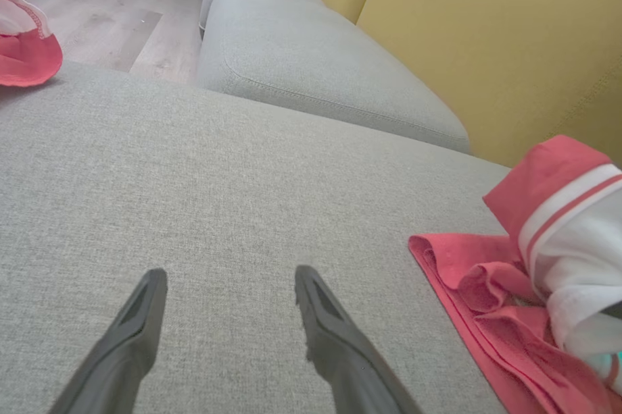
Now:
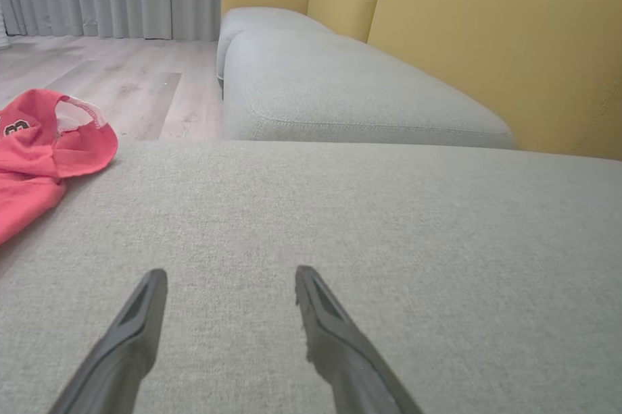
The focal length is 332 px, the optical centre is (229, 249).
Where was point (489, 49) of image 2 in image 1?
[466, 54]
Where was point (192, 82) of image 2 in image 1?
[172, 26]
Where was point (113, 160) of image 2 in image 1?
[54, 78]
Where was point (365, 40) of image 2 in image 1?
[354, 20]
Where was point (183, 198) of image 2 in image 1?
[125, 133]
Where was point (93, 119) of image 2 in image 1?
[37, 27]
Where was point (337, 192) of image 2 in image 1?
[290, 157]
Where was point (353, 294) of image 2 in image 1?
[283, 259]
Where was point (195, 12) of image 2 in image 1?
out of view
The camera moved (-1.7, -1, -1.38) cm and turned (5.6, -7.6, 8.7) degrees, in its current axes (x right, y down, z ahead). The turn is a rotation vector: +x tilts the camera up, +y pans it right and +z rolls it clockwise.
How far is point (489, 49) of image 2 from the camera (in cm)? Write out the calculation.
In image 1: (466, 54)
Lens distortion: too large to triangulate
Depth ≈ 76.0 cm
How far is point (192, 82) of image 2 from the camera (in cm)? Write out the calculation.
In image 1: (172, 26)
Lens distortion: small
With the camera's turn undone = (172, 26) rotated by (-5.6, 7.6, -8.7) degrees = (190, 81)
Parallax in x = 190 - 192 = -2 px, too small to triangulate
Depth ≈ 202.1 cm
